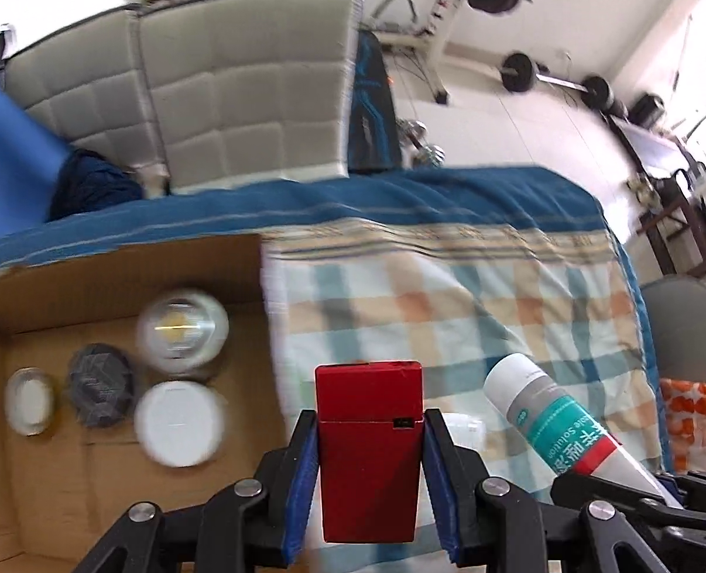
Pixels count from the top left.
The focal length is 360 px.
[request] What depth would a depth sensor at the camera report for the plaid quilt at (483, 302)?
a. 193 millimeters b. 336 millimeters
[reply] b
[request] How far is the small red box at (369, 454) from me, looking through this camera?
a. 62 millimeters b. 111 millimeters
[reply] b
[request] Say how far the small red box at (369, 454) is from the plaid quilt at (483, 302).
a. 175 millimeters b. 259 millimeters c. 384 millimeters
[reply] b
[request] If I drew a straight line from pixel (563, 298) to pixel (141, 368), how long would it be?
a. 212 millimeters b. 424 millimeters
[reply] b
[request] Can you estimate how far pixel (610, 71) is from pixel (151, 559)?
a. 6502 millimeters b. 3168 millimeters c. 1544 millimeters d. 752 millimeters
[reply] b
